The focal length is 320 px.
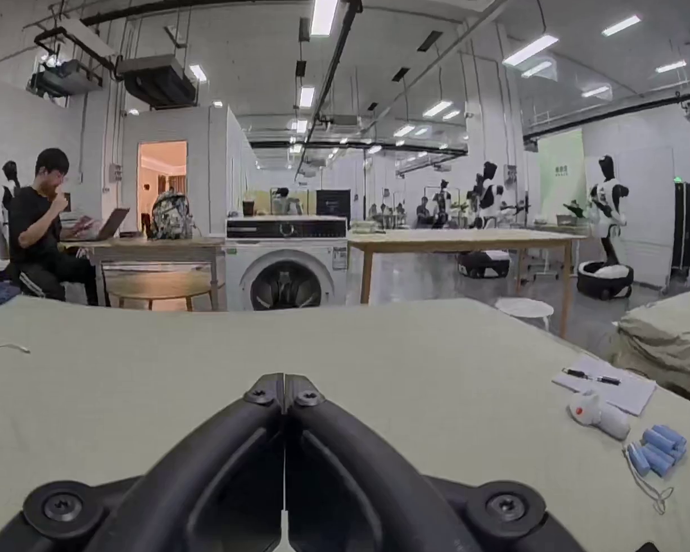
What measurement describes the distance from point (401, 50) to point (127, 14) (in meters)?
6.902

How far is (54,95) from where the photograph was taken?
366.2cm

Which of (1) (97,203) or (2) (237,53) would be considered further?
(2) (237,53)

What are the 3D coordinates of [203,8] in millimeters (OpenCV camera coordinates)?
(-2654, -5449, 4484)

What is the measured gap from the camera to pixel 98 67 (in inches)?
154.09

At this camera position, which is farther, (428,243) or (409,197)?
(409,197)

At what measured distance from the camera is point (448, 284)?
13.999 feet

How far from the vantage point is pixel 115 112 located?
4705mm

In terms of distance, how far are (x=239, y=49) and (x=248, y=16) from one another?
4.935 feet

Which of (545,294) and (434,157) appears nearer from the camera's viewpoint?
(545,294)

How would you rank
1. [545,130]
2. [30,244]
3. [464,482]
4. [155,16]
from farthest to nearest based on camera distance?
[545,130] → [155,16] → [30,244] → [464,482]

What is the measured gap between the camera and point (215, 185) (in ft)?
19.431

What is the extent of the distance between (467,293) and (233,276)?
308.4 cm

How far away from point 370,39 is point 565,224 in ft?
20.503

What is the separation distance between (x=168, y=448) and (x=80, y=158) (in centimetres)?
679.5

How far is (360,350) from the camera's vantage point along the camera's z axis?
752mm

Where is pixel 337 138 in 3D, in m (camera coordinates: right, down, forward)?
(-0.130, -3.805, 8.330)

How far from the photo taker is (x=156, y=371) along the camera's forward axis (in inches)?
21.81

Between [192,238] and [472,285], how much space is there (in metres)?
3.588

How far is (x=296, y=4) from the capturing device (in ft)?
16.108

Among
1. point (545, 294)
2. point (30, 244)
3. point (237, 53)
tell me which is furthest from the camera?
point (237, 53)

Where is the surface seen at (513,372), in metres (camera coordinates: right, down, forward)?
(0.366, 0.211, 0.621)

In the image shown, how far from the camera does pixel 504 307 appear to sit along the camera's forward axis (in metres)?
1.492
